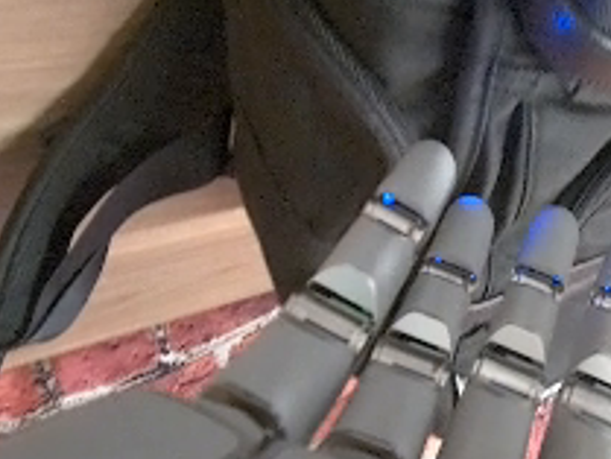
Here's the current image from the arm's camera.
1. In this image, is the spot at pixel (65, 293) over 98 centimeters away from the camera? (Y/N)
N.
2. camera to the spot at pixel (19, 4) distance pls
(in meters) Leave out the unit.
0.330
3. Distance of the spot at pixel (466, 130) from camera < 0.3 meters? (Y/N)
Y.
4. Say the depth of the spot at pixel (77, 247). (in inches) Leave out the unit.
16.5
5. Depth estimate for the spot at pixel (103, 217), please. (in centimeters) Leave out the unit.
42.1
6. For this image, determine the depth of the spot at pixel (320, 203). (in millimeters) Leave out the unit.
281
